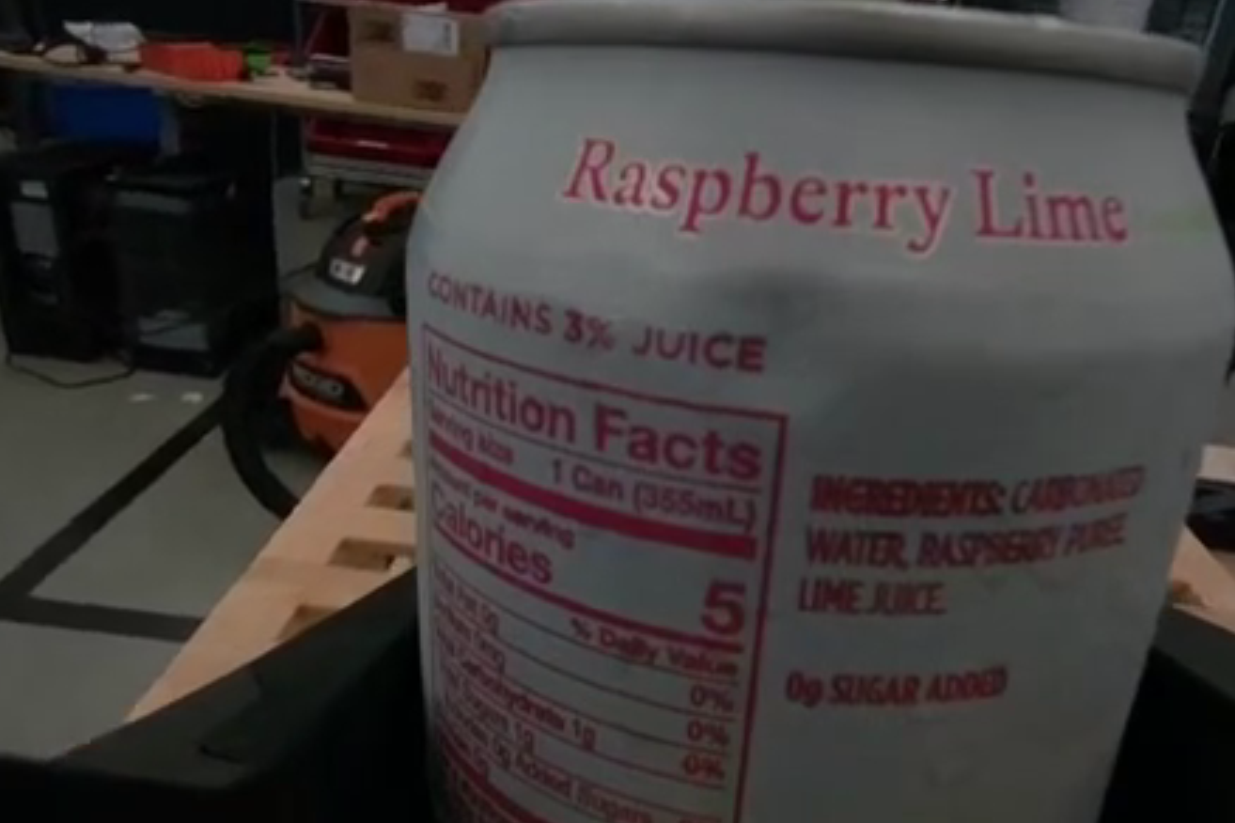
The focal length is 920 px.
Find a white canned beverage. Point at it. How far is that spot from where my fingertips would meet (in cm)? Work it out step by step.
Where the fingertips would meet: pixel (767, 608), depth ≈ 11.0 cm
White canned beverage: pixel (824, 283), depth ≈ 5.4 cm
Forward = object depth − fingertip depth = 5.4 − 11.0 = -5.6 cm
Right of the fingertips ≈ -0.2 cm
Down from the fingertips ≈ -2.9 cm
Straight-line distance = √(forward² + right² + down²) = √((-5.6)² + (-0.2)² + (-2.9)²) = 6.3 cm
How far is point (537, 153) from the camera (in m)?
0.062
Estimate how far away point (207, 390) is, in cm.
244.3
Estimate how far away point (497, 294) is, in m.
0.061
